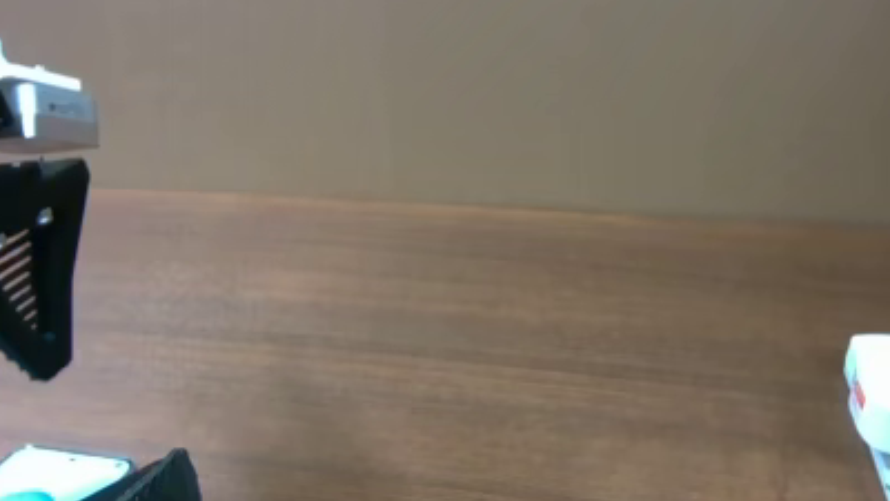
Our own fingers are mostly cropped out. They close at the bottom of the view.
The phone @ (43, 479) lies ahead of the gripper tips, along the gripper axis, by 7.4 in.
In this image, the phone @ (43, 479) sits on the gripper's left.
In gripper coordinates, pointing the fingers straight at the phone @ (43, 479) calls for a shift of 9.5 in to the left and 7.0 in down.
